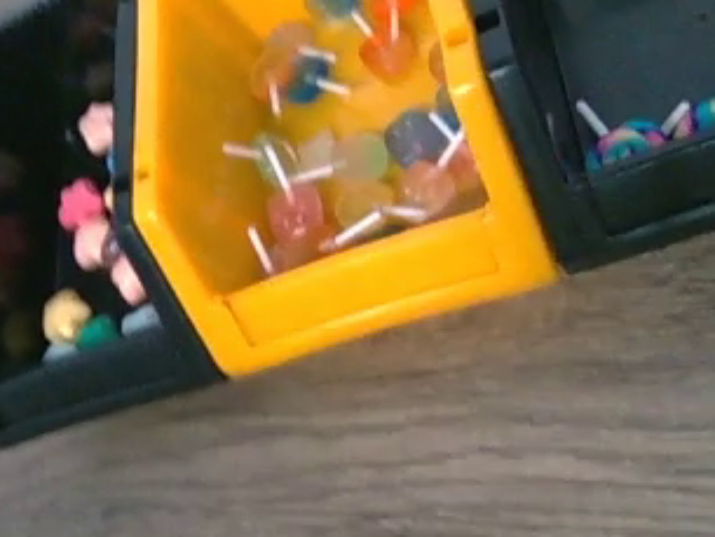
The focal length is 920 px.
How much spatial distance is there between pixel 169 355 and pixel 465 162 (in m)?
0.125

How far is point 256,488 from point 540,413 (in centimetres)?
10.7

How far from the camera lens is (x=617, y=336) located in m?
0.293

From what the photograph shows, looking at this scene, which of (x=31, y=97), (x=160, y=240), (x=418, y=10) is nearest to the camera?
(x=160, y=240)

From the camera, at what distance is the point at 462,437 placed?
0.303 meters

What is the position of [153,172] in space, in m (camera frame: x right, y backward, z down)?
(-0.068, -0.302, -0.032)

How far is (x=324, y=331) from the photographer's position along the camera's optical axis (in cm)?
30.5

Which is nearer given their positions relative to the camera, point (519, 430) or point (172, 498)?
point (519, 430)

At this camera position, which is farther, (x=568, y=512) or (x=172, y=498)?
(x=172, y=498)

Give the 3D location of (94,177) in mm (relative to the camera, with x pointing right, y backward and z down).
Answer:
(-125, -429, -43)

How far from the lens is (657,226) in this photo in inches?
10.44

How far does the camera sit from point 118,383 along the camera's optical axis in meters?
0.334

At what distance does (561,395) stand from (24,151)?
0.277m

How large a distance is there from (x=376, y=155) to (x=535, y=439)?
0.407 ft

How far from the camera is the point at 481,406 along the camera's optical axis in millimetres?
304

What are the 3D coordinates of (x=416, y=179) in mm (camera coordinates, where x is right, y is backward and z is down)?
(21, -338, -32)

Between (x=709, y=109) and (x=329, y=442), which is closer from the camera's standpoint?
(x=709, y=109)

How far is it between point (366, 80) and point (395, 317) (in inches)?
4.77

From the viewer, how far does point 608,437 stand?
0.281 meters

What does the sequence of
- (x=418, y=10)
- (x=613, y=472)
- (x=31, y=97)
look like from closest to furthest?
(x=613, y=472)
(x=418, y=10)
(x=31, y=97)

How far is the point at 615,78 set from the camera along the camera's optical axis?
0.324 m

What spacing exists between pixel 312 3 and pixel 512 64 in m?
0.162

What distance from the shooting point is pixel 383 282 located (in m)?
0.292
